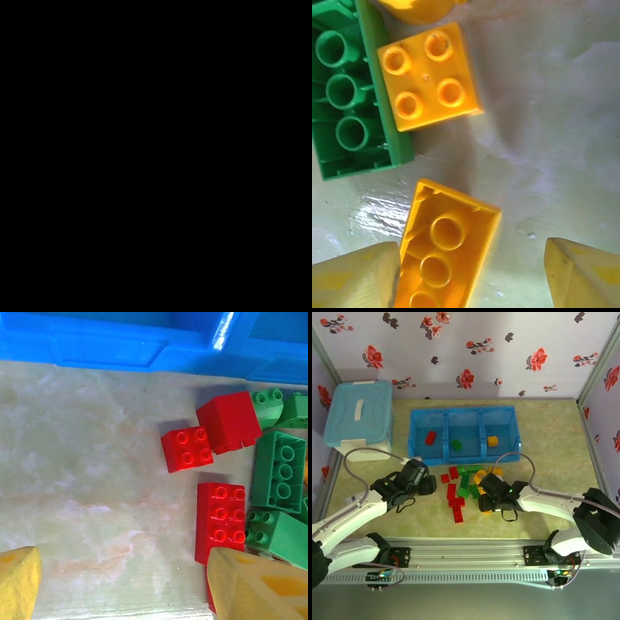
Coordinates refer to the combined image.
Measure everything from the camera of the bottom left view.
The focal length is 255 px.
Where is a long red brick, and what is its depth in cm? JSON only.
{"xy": [219, 511], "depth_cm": 19.3}
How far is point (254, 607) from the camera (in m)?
0.06
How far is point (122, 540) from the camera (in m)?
0.20
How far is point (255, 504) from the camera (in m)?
0.21
